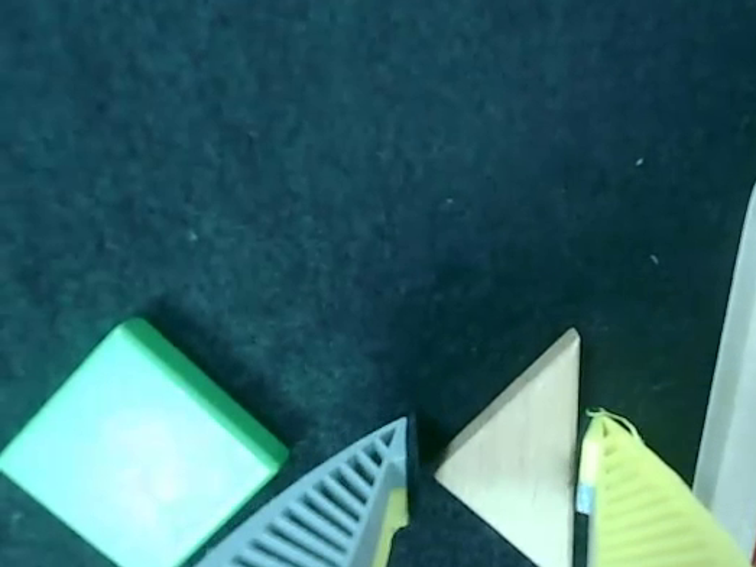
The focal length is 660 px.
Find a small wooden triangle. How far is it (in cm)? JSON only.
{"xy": [516, 456], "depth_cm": 11.5}
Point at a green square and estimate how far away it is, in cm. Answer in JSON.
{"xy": [138, 450], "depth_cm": 10.8}
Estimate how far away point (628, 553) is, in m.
0.09
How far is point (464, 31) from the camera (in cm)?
9.9
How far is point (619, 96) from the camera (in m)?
0.10
